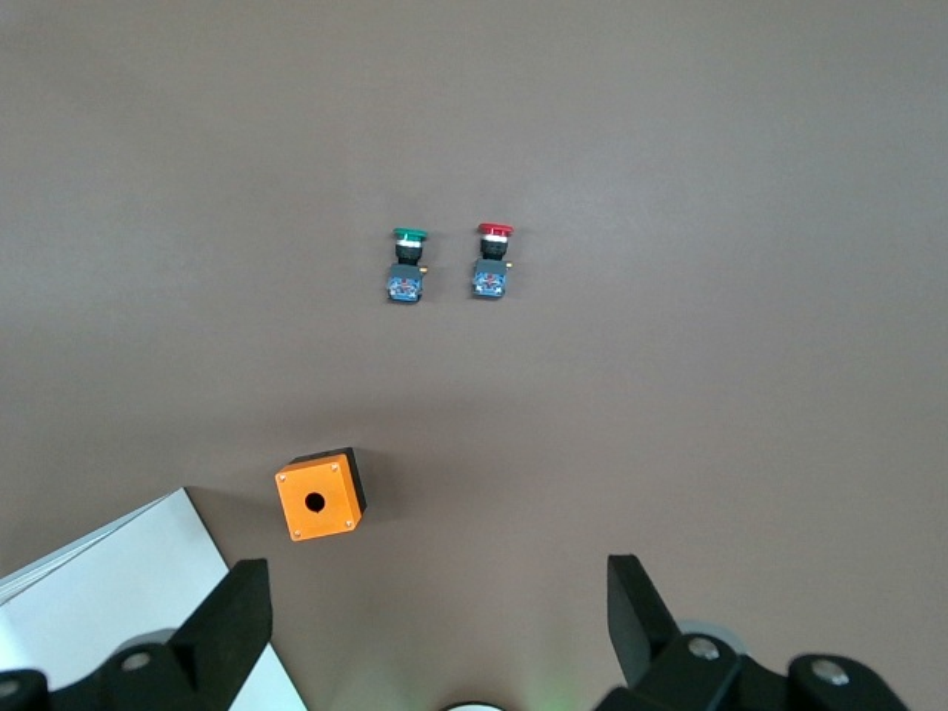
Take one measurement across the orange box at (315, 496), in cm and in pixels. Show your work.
True size ~ 8.6 cm
Edges: (281, 505), (360, 485)
Size in pixels = sqrt((360 - 281)**2 + (505 - 485)**2) = 81 px
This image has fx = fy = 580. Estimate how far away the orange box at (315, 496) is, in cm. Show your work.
Depth = focal length * true size / size in pixels = 580 * 8.6 / 81 = 61.6 cm
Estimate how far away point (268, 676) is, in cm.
67.3
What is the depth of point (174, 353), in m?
0.665
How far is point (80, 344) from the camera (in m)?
0.666
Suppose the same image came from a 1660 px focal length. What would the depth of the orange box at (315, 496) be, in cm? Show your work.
Depth = focal length * true size / size in pixels = 1660 * 8.6 / 81 = 176.2 cm
